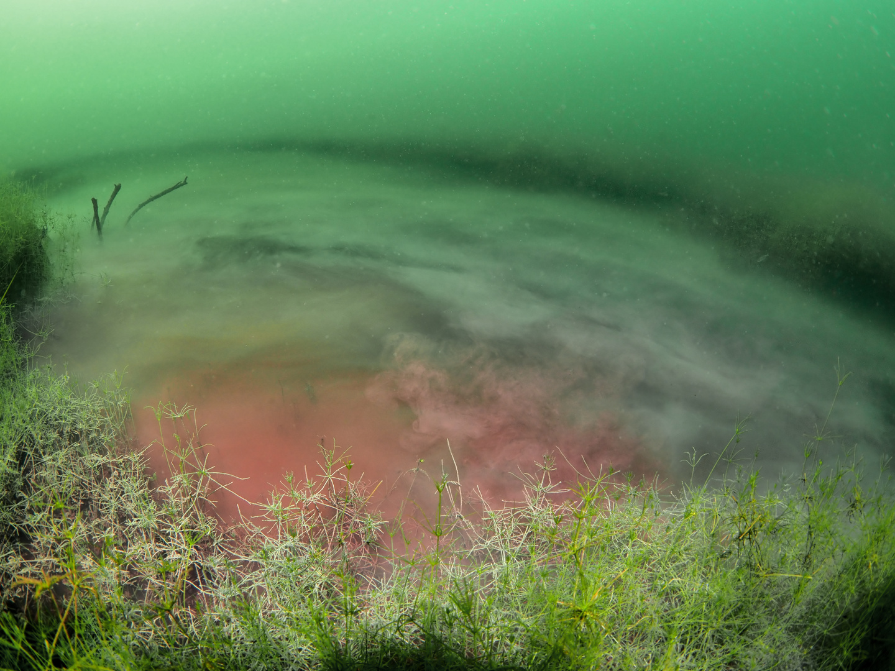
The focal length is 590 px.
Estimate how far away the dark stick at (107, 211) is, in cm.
187.3
